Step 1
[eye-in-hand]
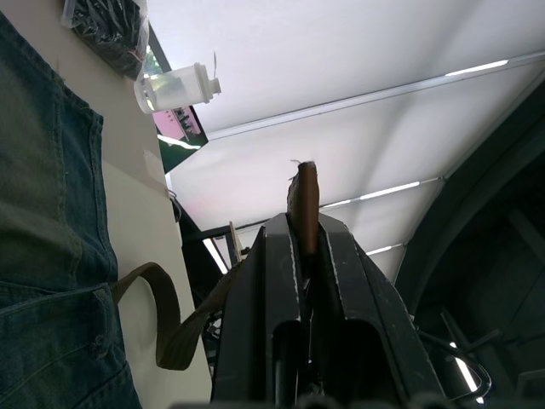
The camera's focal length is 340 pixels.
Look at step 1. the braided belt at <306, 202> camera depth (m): 0.080
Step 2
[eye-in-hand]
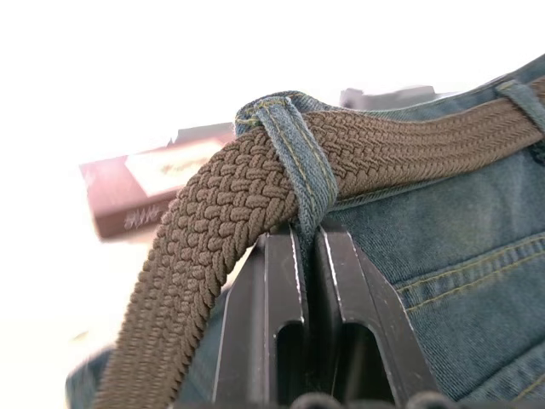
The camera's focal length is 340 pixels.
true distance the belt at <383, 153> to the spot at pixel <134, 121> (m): 0.563
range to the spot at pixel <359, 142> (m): 0.100
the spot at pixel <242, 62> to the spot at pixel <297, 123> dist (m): 0.628
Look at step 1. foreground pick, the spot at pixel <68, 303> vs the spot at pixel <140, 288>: spot at pixel <68, 303>
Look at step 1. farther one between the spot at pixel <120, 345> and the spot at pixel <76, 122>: spot at pixel <76, 122>
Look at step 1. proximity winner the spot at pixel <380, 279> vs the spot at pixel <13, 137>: spot at pixel <380, 279>
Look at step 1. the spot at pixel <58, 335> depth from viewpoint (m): 0.212
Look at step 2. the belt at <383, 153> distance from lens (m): 0.102
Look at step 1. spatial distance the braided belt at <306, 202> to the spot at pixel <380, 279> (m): 0.024
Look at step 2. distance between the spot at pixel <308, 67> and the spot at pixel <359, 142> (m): 0.702
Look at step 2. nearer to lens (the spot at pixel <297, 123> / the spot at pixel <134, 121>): spot at pixel <297, 123>
